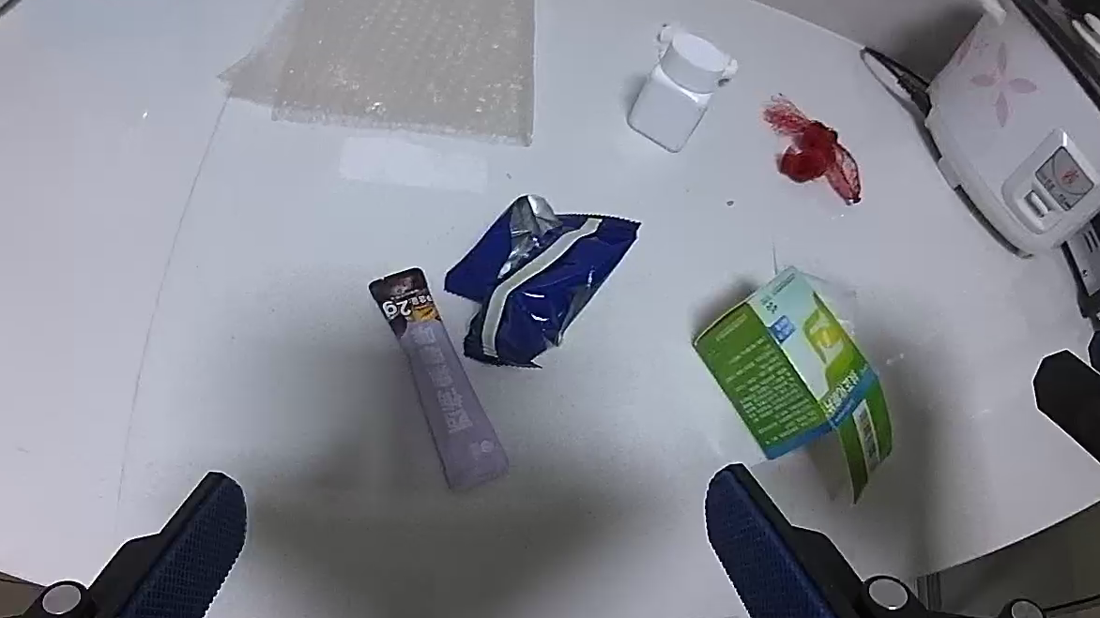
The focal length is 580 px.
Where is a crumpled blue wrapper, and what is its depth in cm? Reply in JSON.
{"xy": [541, 289], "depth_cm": 24.6}
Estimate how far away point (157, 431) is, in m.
0.224
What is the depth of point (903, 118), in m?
0.453
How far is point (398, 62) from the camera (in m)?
0.348
